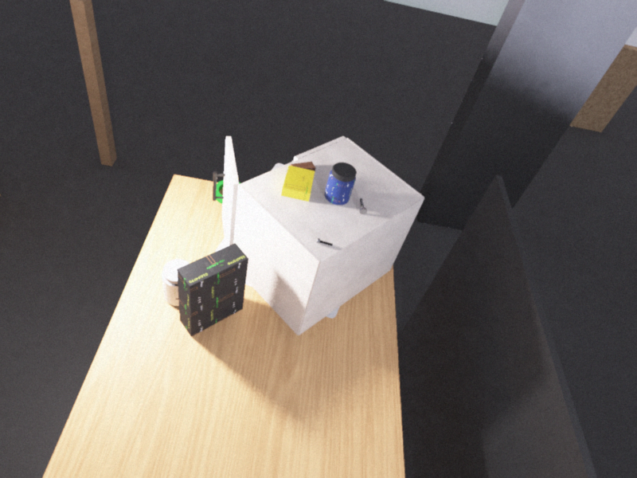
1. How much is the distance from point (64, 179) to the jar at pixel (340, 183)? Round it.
Measured point to point, point (64, 179) and the jar at pixel (340, 183) are 199 cm apart.
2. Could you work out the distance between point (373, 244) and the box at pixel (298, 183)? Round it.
The segment joining point (373, 244) and the box at pixel (298, 183) has a length of 26 cm.
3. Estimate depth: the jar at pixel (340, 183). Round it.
In this image, the depth of the jar at pixel (340, 183) is roughly 115 cm.
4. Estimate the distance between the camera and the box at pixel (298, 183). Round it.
Seen from the camera, the box at pixel (298, 183) lies at a depth of 120 cm.
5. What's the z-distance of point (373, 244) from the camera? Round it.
The camera depth at point (373, 244) is 125 cm.
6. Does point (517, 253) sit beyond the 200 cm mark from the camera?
No.
